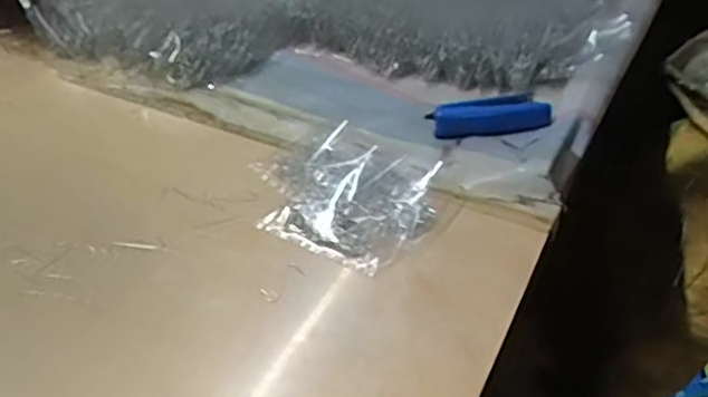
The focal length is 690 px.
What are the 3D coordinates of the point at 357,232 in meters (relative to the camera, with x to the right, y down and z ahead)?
(0.003, 0.023, 0.472)

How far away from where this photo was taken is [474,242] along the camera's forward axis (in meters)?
0.475

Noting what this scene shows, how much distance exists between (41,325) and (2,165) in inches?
6.83

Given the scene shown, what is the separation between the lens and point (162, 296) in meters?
0.425

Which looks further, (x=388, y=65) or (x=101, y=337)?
(x=388, y=65)

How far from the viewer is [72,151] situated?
0.536 metres

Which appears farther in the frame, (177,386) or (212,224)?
(212,224)

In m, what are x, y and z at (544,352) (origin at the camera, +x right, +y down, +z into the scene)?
(0.284, 0.231, 1.022)

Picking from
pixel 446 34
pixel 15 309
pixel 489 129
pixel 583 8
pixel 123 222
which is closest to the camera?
pixel 15 309

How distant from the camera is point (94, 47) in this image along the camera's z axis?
64.0 centimetres

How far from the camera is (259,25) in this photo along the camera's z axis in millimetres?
672

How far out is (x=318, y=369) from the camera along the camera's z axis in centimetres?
38.3

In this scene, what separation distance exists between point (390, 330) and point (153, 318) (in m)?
0.142

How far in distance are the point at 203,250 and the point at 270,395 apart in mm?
124

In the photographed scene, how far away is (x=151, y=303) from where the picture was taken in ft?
1.376

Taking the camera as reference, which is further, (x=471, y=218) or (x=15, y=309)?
(x=471, y=218)

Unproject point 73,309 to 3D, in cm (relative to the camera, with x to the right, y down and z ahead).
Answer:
(-16.9, 6.7, 41.2)

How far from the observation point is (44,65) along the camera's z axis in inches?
25.11

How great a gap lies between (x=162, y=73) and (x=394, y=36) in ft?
0.716

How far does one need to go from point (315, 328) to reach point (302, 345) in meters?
0.014

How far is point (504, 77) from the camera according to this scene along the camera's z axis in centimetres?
63.3

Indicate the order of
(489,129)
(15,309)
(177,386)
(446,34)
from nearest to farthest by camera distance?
(177,386), (15,309), (489,129), (446,34)

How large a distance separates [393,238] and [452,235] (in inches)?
1.69
